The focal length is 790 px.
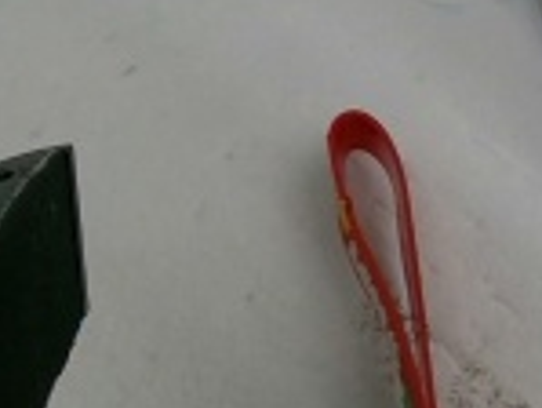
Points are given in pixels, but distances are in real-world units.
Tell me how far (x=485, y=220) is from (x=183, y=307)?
0.081m

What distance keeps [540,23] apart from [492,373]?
109mm

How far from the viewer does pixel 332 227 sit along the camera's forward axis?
0.680ft

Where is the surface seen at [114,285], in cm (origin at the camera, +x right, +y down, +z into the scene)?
(-4.0, 2.1, 20.2)

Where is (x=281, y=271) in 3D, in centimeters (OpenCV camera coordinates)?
(0.3, 1.7, 20.2)

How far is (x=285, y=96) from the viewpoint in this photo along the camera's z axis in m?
0.227

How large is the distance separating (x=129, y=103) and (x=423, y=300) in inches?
3.94

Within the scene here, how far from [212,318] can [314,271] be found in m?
0.028

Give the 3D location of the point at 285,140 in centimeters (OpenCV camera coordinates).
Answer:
(0.4, -1.8, 22.0)

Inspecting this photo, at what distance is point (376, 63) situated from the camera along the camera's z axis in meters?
0.231

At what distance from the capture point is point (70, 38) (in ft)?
0.788

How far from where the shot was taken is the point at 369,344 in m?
0.193

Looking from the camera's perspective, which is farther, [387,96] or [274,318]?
[387,96]

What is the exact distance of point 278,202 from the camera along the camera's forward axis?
21.1 cm

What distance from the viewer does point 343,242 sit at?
20.1 centimetres

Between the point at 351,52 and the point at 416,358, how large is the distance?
100mm

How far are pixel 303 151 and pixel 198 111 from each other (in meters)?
0.033

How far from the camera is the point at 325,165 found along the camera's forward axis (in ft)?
0.708

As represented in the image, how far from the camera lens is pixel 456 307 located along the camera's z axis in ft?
0.643

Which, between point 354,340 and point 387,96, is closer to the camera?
point 354,340

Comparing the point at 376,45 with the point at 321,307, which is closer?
the point at 321,307
